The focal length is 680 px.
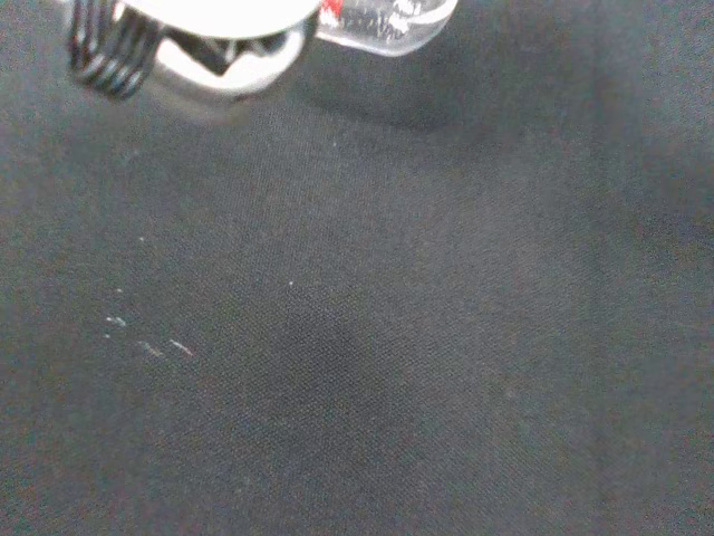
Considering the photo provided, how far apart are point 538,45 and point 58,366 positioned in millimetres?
150

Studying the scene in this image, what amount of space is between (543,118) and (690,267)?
54mm

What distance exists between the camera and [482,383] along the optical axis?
159mm

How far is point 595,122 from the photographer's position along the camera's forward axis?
187 mm

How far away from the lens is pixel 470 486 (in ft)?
0.496

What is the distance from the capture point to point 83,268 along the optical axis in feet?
0.514

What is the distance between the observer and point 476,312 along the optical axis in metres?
0.165

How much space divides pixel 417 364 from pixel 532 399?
2.8 cm

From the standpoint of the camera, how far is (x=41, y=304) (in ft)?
0.502

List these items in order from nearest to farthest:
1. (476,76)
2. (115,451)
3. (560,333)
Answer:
(115,451), (560,333), (476,76)

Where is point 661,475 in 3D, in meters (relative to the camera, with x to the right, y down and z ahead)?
(0.069, 0.047, 0.157)

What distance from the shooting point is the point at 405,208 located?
17.2 centimetres

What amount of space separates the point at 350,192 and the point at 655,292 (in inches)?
3.17

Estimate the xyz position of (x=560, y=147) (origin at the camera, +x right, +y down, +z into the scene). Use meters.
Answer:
(0.054, -0.032, 0.183)

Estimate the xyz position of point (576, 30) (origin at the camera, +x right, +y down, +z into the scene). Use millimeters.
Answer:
(62, -68, 197)

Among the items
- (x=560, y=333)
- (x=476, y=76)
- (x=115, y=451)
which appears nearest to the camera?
(x=115, y=451)

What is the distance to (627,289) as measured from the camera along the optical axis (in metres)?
0.172

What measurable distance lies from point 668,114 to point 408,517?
130 mm

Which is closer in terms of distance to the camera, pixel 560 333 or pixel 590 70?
pixel 560 333

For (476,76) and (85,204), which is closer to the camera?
(85,204)

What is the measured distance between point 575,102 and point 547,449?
3.72 inches

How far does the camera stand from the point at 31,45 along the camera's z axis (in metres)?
0.174
